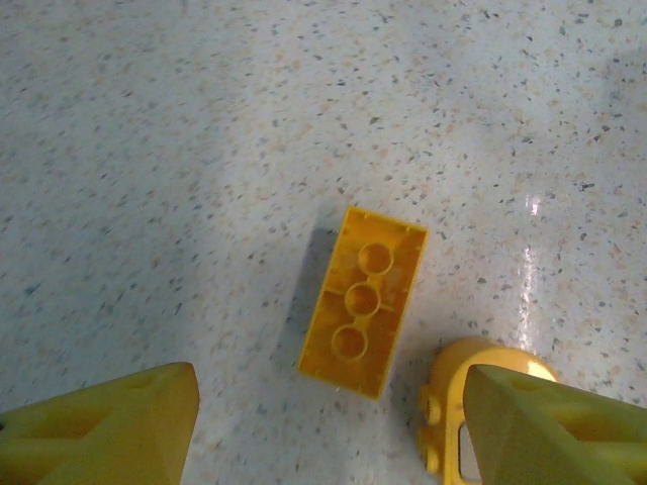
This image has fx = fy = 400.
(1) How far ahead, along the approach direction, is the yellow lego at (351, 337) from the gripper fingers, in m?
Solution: 0.05 metres
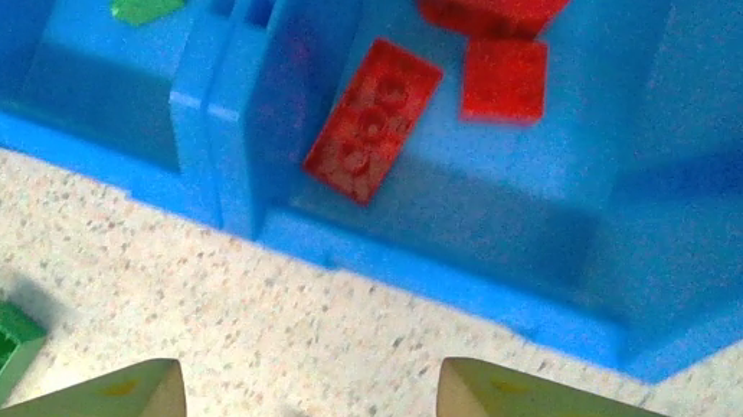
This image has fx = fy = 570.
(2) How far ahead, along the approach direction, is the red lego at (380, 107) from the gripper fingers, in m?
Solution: 0.15 metres
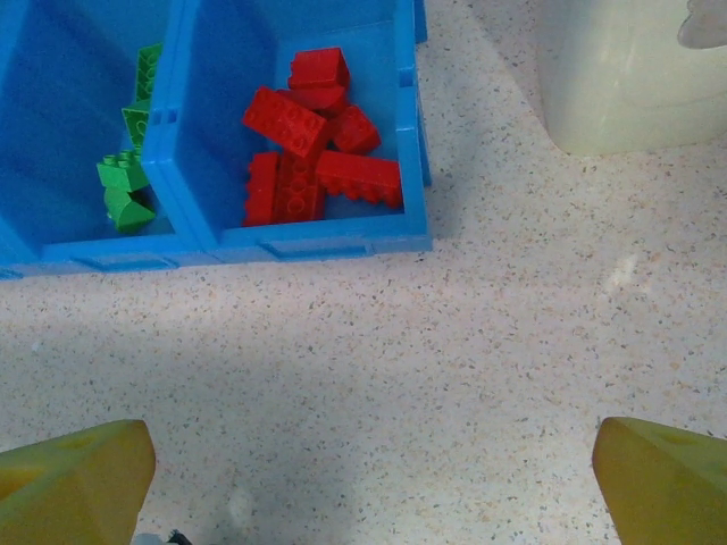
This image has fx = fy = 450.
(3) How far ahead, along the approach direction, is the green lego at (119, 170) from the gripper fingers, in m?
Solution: 0.28 metres
